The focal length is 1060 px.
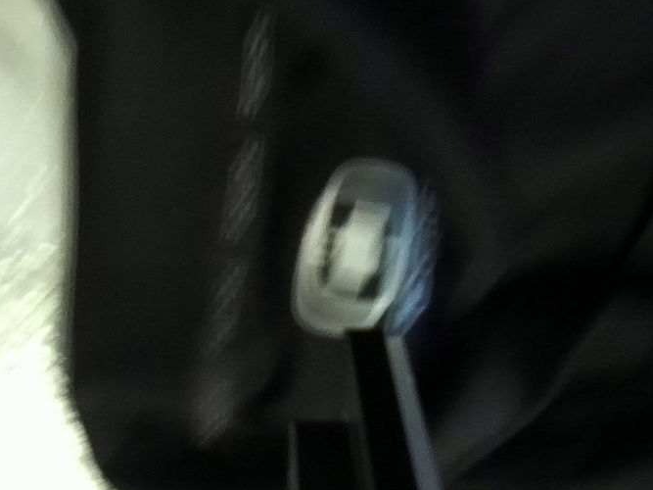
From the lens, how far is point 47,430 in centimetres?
30.5

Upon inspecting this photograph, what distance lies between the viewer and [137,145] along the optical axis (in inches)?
10.51

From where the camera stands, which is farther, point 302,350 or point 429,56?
point 429,56

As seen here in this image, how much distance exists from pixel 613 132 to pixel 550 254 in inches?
1.67

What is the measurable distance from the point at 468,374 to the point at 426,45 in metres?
0.093

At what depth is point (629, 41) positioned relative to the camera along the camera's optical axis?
34.1 cm

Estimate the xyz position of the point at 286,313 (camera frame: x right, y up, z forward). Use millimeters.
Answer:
(-10, -18, 269)

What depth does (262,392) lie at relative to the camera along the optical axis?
0.899ft

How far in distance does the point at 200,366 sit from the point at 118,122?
0.065 meters

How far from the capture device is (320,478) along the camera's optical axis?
12.2cm

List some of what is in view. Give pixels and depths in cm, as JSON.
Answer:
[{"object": "pale label", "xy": [359, 246], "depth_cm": 26.8}, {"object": "dark cloth", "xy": [630, 120], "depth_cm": 35.2}]

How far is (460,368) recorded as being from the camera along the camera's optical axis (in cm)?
30.8

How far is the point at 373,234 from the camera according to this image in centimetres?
26.9

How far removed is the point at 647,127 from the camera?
0.355 m

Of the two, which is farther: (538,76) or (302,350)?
(538,76)

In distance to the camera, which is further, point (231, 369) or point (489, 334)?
point (489, 334)

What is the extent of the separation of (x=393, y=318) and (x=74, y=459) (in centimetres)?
11.0

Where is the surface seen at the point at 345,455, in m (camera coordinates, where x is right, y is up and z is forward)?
(0.002, -0.024, 0.120)
